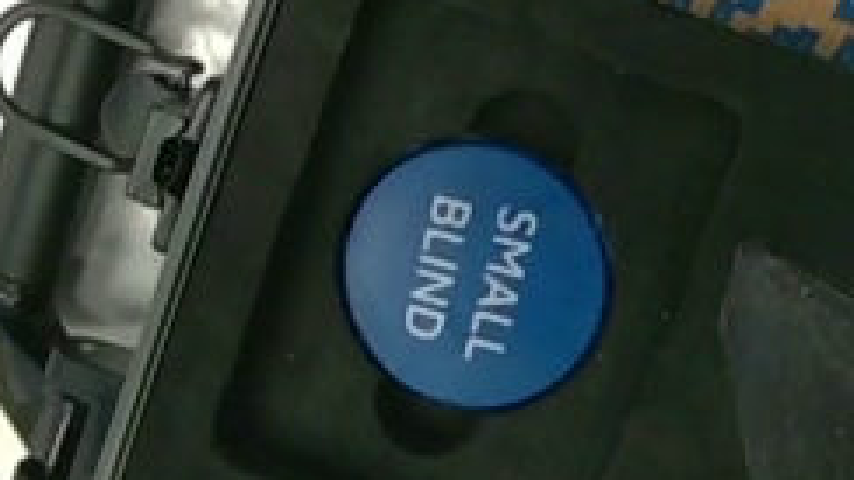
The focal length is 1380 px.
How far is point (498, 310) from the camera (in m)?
0.25
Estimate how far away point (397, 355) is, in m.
0.26
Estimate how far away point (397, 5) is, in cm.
24.3
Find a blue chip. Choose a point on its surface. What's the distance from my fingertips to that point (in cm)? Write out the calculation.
Where the fingertips would meet: pixel (331, 291), depth ~ 14.9 cm
Blue chip: pixel (474, 250), depth ~ 25.2 cm
Forward = object depth - fingertip depth = 25.2 - 14.9 = 10.3 cm
Right of the fingertips ~ 2.2 cm
Down from the fingertips ~ 0.6 cm
Distance = sqrt(forward**2 + right**2 + down**2) = sqrt(10.3**2 + 2.2**2 + 0.6**2) = 10.5 cm
